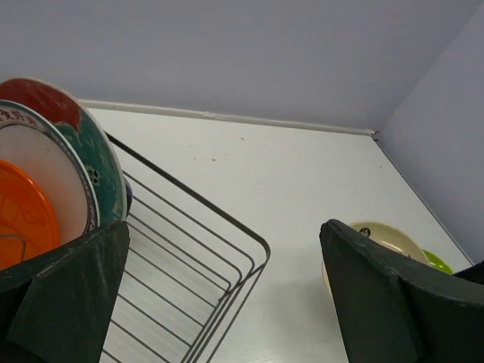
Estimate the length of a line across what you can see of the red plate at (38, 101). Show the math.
Real size: about 16.5 cm
Opposite edges: (12, 79), (125, 201)
Size in pixels = sqrt((125 - 12)^2 + (201 - 79)^2) = 166 px
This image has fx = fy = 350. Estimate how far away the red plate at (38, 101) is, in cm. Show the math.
Distance from the camera = focal length * real size / size in pixels = 350 * 16.5 / 166 = 34.8 cm
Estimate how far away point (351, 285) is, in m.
0.114
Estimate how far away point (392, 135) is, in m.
1.039
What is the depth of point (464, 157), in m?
0.846
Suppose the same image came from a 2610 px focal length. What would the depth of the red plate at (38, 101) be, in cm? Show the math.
Distance from the camera = focal length * real size / size in pixels = 2610 * 16.5 / 166 = 259.4 cm
